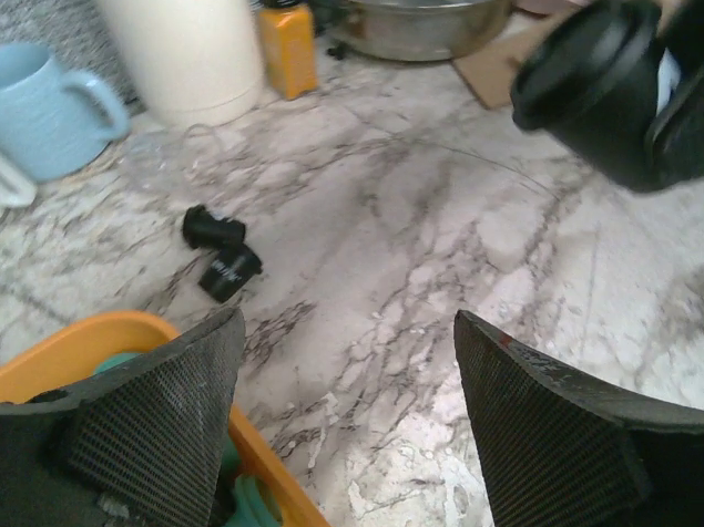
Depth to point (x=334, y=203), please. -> 380mm
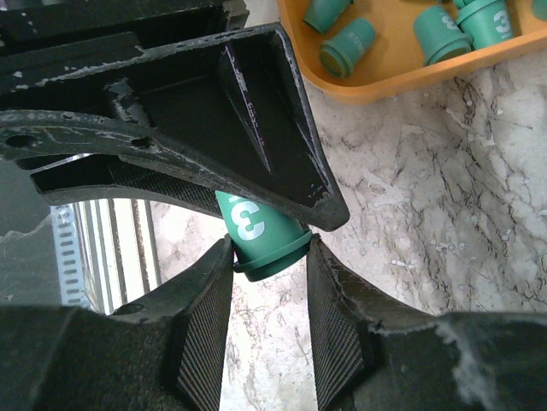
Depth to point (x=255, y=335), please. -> 320mm
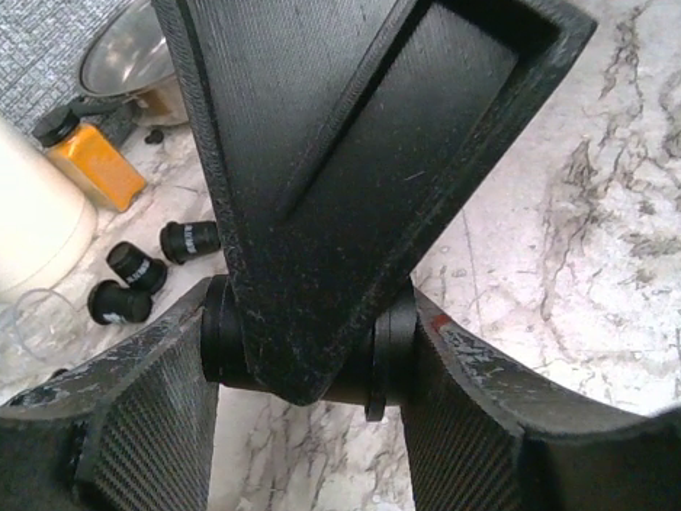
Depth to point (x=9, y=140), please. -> 475mm
